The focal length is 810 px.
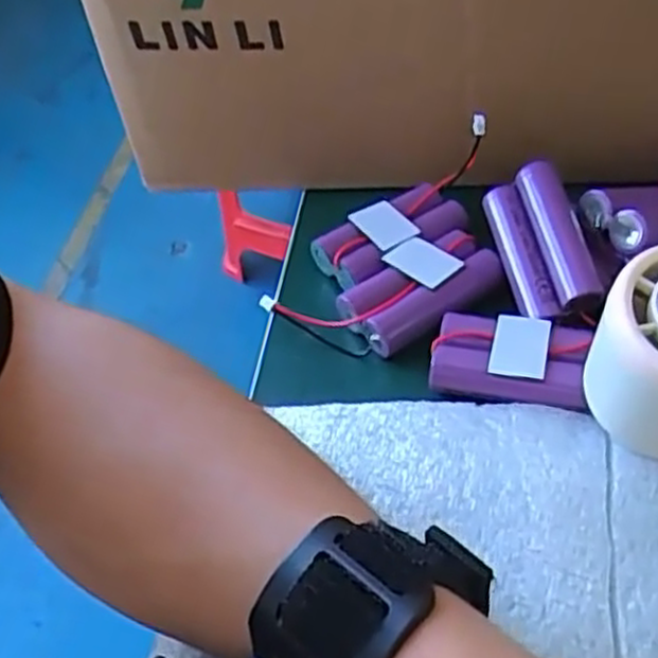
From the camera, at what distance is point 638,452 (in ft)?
0.886

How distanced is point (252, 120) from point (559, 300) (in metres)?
0.172

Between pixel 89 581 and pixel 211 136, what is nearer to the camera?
pixel 89 581

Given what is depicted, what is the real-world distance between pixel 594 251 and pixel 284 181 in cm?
16.7

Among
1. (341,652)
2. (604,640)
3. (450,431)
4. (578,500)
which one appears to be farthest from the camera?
(450,431)

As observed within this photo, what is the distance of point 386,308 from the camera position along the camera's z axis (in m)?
0.331

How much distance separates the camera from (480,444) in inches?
11.27

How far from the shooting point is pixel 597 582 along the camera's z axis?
0.243 m

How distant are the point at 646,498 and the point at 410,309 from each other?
11.9 centimetres

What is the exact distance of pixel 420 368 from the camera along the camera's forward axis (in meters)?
0.327

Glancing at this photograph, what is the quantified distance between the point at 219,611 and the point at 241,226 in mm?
1185

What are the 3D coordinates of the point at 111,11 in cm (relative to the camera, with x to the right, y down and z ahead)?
(-9.3, -13.8, 35.8)

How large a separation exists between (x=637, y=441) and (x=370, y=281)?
0.430 ft

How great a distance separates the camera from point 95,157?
194.1 centimetres

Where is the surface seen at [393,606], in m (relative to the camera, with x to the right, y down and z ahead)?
(0.015, 0.062, 0.186)

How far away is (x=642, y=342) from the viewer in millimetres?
239

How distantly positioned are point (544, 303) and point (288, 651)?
180 mm

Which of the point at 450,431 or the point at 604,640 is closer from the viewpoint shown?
the point at 604,640

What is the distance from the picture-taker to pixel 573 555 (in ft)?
0.823

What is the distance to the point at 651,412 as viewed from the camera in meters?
0.249

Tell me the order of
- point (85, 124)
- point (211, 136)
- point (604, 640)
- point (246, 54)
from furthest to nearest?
point (85, 124), point (211, 136), point (246, 54), point (604, 640)

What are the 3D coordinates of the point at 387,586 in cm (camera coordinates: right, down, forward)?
(1.4, 5.9, 18.8)

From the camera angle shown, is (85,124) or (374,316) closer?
(374,316)
